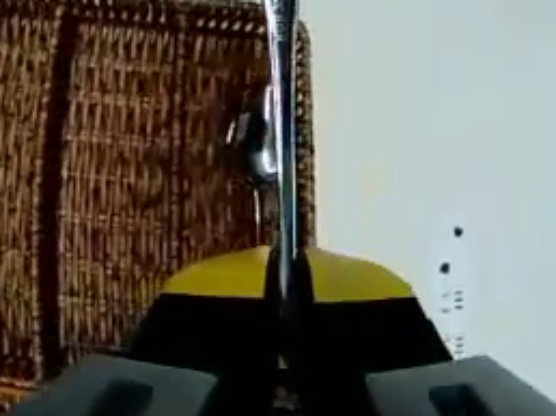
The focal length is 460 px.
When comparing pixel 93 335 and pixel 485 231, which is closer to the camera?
pixel 93 335

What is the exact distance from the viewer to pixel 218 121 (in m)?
0.314

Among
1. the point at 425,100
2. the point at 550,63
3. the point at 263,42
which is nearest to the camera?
the point at 263,42

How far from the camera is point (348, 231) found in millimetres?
342

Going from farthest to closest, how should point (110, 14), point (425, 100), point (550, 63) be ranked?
point (550, 63) → point (425, 100) → point (110, 14)

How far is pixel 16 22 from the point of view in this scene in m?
0.275

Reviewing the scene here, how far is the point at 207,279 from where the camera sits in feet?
0.355

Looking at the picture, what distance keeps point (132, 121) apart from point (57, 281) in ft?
0.407

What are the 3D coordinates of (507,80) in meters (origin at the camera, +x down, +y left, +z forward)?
(-0.111, -0.226, 0.395)

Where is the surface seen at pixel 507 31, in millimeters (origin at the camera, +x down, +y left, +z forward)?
(-167, -239, 401)

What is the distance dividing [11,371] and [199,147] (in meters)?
0.206

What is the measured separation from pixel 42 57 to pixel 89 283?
162 mm

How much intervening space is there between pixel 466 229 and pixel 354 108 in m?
0.144

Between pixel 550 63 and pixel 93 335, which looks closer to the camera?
pixel 93 335

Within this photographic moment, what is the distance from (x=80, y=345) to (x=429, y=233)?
0.274 meters

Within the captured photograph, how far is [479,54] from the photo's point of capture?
1.270ft

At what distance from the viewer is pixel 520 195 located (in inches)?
15.32

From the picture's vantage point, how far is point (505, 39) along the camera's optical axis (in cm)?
39.8

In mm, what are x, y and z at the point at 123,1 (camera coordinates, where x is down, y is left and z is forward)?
(-128, 101, 259)

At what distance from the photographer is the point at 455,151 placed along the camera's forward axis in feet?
1.220

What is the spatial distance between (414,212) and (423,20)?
0.570 ft

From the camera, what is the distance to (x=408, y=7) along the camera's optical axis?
369 mm

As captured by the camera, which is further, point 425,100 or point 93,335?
point 425,100
